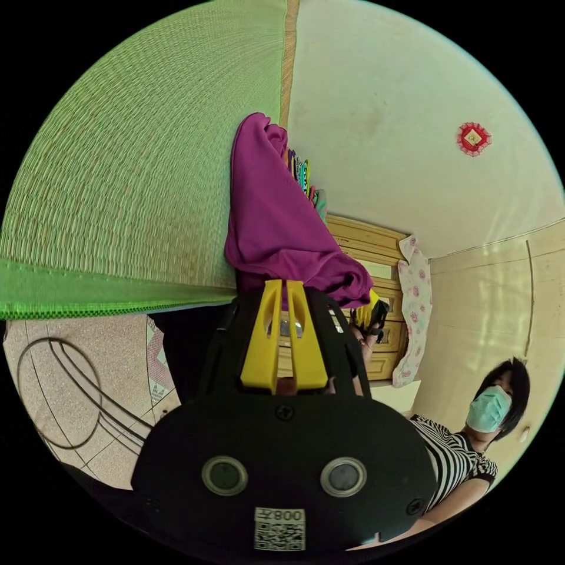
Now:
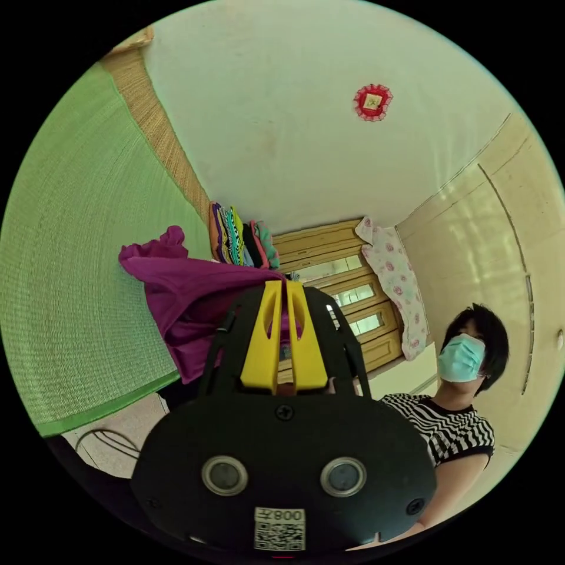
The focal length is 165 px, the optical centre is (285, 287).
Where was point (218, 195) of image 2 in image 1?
[298, 144]
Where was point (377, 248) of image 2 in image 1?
[411, 269]
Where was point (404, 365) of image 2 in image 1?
[387, 389]
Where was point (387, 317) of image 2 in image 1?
[393, 337]
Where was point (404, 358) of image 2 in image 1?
[390, 382]
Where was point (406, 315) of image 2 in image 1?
[412, 343]
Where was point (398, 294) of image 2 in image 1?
[413, 321]
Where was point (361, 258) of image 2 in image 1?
[394, 271]
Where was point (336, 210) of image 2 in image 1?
[391, 216]
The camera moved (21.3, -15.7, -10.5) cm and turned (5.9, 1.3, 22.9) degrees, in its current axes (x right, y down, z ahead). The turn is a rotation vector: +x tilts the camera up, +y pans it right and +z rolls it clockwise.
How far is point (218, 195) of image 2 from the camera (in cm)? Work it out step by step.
Same point in image 1: (298, 144)
Lens distortion: too large to triangulate
Depth ~ 117.1 cm
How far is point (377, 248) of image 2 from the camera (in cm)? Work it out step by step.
Same point in image 1: (411, 269)
Lens distortion: too large to triangulate
Depth ~ 209.1 cm
